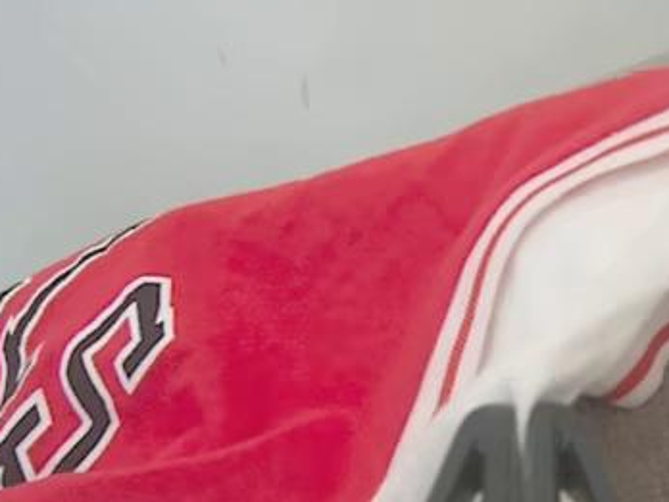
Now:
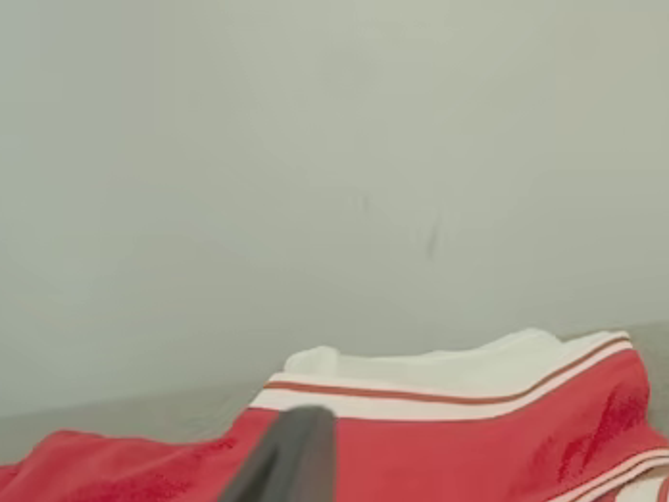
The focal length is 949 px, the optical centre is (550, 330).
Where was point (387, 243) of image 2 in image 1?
[256, 93]
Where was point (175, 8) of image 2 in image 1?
out of view
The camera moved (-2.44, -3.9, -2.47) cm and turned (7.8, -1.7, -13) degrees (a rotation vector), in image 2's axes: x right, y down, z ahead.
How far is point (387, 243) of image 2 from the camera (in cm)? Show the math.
In image 1: (256, 93)
Lens distortion: small
With the camera's turn undone = (256, 93) rotated by (-7.8, 1.7, 13) degrees = (338, 173)
Shift in y = 173 - 243 = -70 px
Pixels from centre = 173 - 330 = -157 px
Depth = (focal length * move down - pixels from centre * move ahead) / shift = (949 * (-3.9) - (-157) * (-2.47)) / (-70) = (-3701.1 - 387.79) / (-70) = -4088.89 / (-70) = 58.4 cm
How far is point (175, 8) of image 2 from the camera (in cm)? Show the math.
In image 1: out of view, so can't triangulate
Depth by eye: about 52.1 cm
